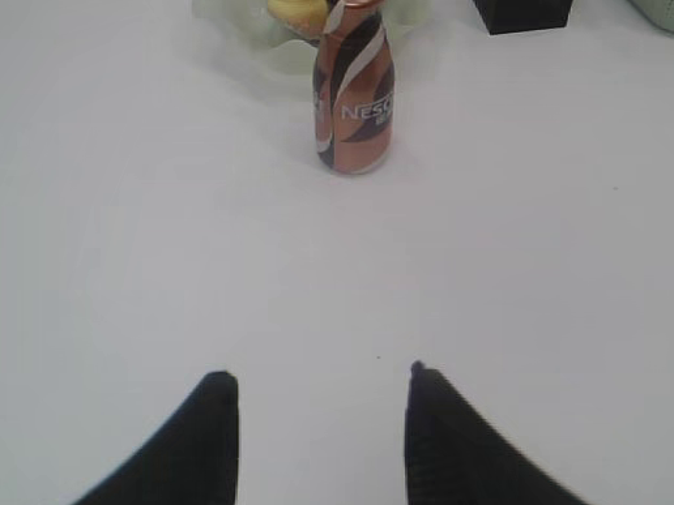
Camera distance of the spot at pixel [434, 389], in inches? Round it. Somewhere near 4 in.
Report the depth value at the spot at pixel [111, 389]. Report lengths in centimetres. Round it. It's 39 cm away.
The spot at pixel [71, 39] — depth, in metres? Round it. 0.61 m or so.
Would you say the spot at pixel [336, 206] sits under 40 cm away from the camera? no
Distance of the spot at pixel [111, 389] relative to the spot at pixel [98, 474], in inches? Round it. That's roughly 2 in.
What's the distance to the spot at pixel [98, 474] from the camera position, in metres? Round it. It's about 0.36 m away.
